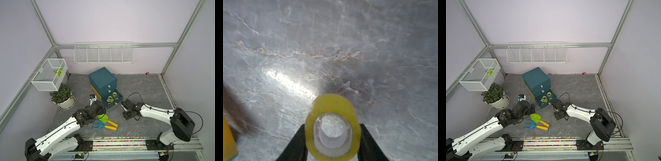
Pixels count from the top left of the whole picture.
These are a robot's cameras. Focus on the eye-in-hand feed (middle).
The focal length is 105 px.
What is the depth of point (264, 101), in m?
0.127
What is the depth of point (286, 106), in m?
0.126
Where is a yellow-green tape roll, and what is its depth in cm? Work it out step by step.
Pixel: (333, 104)
Endpoints: (304, 128), (360, 128)
Span in the image = 360 - 304 = 56 px
Actual span ~ 4.1 cm
Depth = focal length * actual span / span in the image = 105 * 4.1 / 56 = 7.7 cm
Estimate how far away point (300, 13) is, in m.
0.108
